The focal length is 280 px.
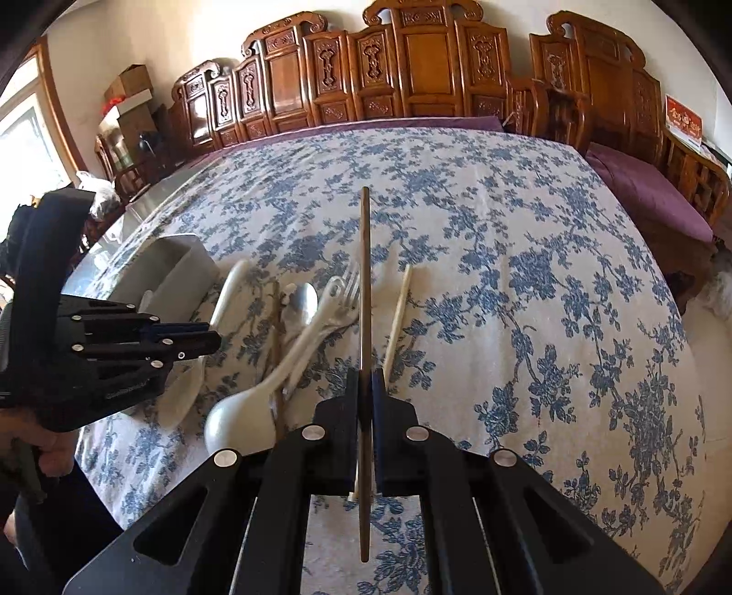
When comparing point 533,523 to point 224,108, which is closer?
point 533,523

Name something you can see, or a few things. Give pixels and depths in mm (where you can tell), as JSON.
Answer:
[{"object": "fork", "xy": [350, 284], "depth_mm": 250}, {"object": "brown wooden chopstick", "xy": [365, 256]}, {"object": "blue floral cloth", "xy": [526, 275], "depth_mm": 224}]

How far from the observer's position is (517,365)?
0.175 metres

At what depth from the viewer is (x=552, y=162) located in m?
0.371

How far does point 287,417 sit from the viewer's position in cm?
18.1

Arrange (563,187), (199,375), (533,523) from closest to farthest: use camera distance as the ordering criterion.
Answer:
(533,523)
(199,375)
(563,187)

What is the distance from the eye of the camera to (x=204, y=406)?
0.195 metres

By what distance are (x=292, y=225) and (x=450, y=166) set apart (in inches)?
10.03

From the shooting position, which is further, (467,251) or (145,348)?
(467,251)

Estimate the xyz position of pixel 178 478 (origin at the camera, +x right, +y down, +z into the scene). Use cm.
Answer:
(-14.5, 13.2, 15.4)

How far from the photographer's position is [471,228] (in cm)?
27.5

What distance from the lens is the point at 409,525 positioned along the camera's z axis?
0.125 m

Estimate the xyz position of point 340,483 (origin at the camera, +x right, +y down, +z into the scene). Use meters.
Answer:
(-0.007, 0.047, 0.066)

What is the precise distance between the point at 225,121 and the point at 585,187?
1776 millimetres

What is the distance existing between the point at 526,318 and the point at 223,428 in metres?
0.230

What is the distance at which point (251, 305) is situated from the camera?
0.257 meters

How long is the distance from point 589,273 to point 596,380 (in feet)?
0.383

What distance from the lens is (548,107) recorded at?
0.426 metres
